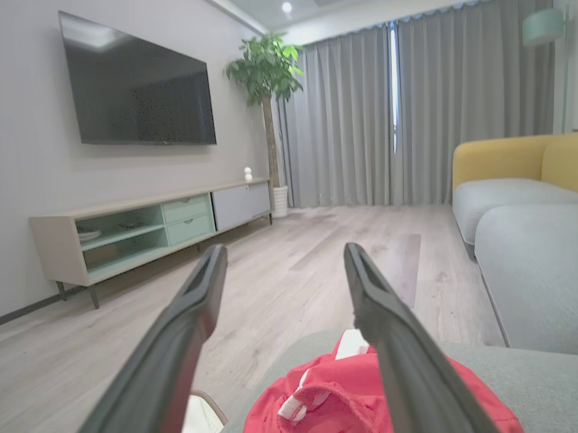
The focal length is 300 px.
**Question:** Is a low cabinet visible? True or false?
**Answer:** true

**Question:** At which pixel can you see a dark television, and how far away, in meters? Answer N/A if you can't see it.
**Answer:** (139, 90), 2.03 meters

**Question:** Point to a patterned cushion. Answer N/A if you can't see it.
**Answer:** N/A

